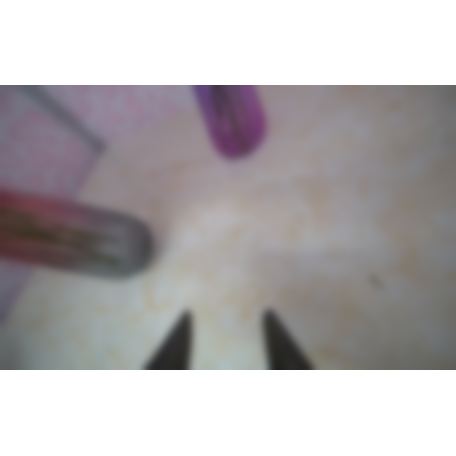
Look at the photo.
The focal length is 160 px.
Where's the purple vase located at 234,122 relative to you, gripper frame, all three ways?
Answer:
right: 0.6 inches, up: 4.5 inches and forward: 9.0 inches
